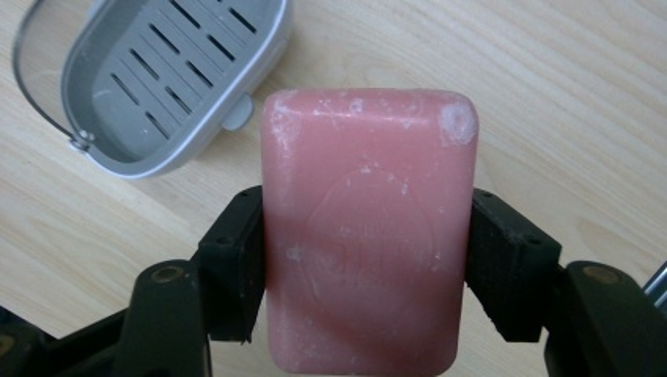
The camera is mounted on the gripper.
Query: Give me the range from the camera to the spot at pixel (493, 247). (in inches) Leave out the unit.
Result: 3.0
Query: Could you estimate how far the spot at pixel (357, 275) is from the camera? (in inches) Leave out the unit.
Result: 3.2
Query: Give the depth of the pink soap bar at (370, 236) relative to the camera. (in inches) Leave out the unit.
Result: 3.1
